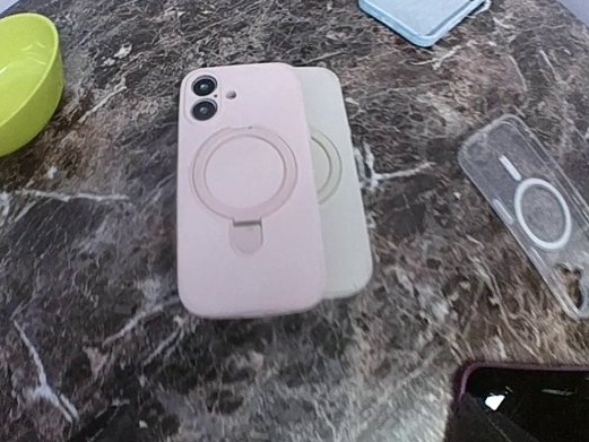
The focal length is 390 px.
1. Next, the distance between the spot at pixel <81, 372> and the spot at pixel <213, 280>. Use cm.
9.6
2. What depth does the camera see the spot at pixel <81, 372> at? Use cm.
18.4
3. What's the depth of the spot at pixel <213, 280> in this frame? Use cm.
18.7
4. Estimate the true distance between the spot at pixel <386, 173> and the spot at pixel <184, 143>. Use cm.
12.4
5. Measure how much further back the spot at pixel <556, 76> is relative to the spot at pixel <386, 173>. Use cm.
5.6
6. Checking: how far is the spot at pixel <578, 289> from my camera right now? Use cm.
22.5
